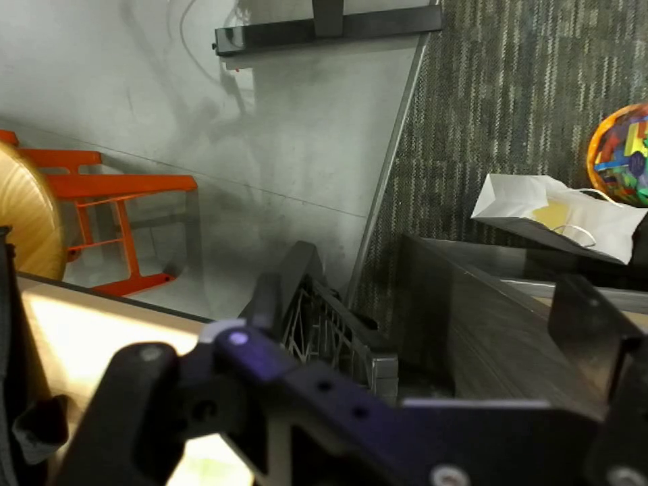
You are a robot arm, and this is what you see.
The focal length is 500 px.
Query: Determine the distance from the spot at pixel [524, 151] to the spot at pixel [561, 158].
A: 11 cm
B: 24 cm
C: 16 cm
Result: A: 11 cm
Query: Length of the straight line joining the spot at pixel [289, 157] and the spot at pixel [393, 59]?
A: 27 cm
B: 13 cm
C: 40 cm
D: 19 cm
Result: C: 40 cm
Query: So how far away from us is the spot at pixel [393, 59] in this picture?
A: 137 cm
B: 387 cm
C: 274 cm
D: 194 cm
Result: A: 137 cm
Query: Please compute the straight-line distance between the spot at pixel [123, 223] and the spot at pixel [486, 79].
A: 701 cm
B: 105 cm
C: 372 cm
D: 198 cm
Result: B: 105 cm
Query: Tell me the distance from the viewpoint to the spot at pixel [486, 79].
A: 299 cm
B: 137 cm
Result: B: 137 cm
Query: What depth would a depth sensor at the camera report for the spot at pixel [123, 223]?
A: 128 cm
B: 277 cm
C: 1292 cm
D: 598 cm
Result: A: 128 cm
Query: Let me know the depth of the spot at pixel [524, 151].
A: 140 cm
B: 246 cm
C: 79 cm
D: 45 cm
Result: A: 140 cm
